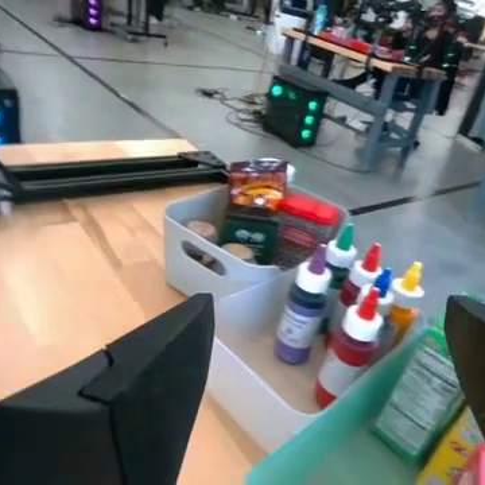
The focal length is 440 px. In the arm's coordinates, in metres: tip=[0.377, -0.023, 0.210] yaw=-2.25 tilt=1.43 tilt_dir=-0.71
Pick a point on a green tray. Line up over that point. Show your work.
Green tray: pixel (336, 453)
Going straight down, the gripper lands: below the image
Offset right in the image ~ 0.068 m
Offset up in the image ~ 0.128 m
Image right, in the arm's axes = (cos(yaw), sin(yaw)) = (cos(-2.25), sin(-2.25)) = (-0.628, -0.778)
Image up, in the arm's axes = (-sin(yaw), cos(yaw)) = (0.778, -0.628)
Move = offset right * image right + offset up * image up = 0.068 * (-0.628, -0.778) + 0.128 * (0.778, -0.628) = (0.057, -0.133) m
Target = tip + move = (0.377, -0.023) + (0.057, -0.133) = (0.434, -0.156) m
Length of the move = sqrt(0.057**2 + (-0.133)**2) = 0.145 m
Lined up before the move (within 0.02 m)? 0.145 >= 0.02, so no
